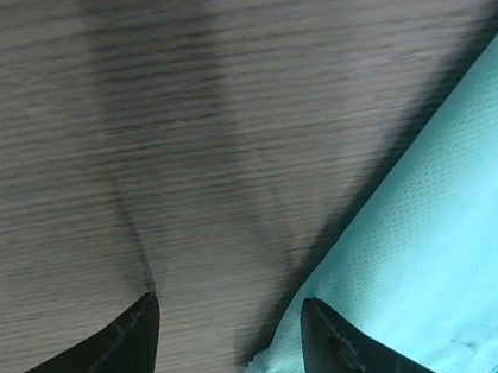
How far is the teal cloth at 478,264 from where the picture was taken?
(a) 33 mm
(b) 71 mm
(c) 156 mm
(c) 156 mm
Which direction, left or right, aligns the end effector with the teal cloth at 478,264?
(a) right
(b) left
(a) right
